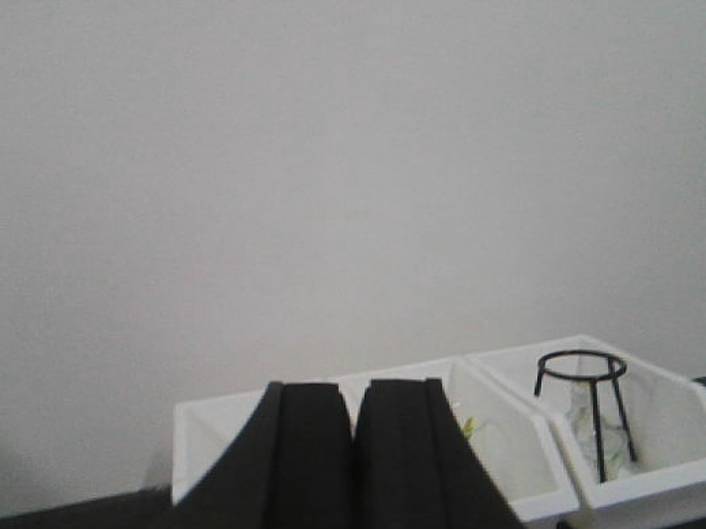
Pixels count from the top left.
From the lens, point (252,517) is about 3.1 inches away.
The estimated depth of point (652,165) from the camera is 33.5 inches.
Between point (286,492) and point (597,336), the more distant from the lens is point (597,336).
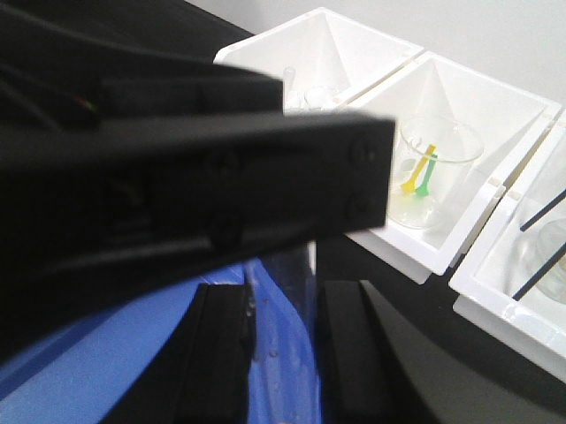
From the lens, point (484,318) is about 13.9 inches away.
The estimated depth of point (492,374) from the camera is 14.8 inches.
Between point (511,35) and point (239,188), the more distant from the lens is point (511,35).
